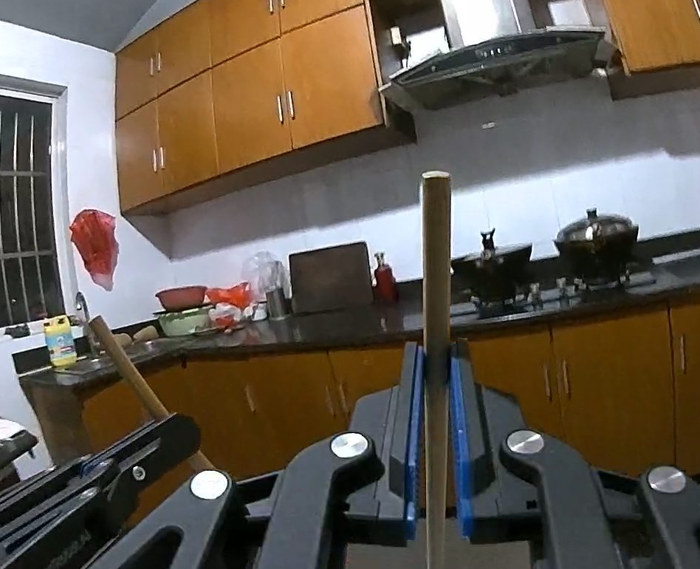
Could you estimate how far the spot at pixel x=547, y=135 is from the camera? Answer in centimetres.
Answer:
Approx. 167.8 cm
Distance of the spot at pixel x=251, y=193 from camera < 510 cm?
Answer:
Yes
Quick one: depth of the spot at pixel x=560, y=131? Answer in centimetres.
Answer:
Approx. 165.0 cm
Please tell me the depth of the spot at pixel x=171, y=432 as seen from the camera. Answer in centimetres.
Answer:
Approx. 16.8 cm
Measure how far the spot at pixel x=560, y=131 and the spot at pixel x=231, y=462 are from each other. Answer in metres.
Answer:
Approx. 2.016 m
